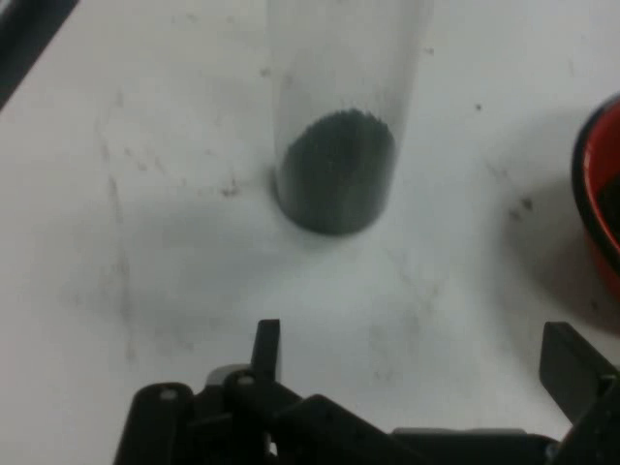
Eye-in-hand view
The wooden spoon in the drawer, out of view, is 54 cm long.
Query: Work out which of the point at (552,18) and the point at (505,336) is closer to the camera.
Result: The point at (505,336).
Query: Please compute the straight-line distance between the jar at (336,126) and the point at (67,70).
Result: About 22.1 centimetres.
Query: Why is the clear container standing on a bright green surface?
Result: The surface it stands on is actually whitish, not bright green.
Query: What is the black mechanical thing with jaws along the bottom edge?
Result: A robot gripper.
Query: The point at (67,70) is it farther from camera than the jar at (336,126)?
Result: Yes.
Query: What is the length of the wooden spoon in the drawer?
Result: 54 cm
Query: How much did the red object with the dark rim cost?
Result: Can't tell from the photo.
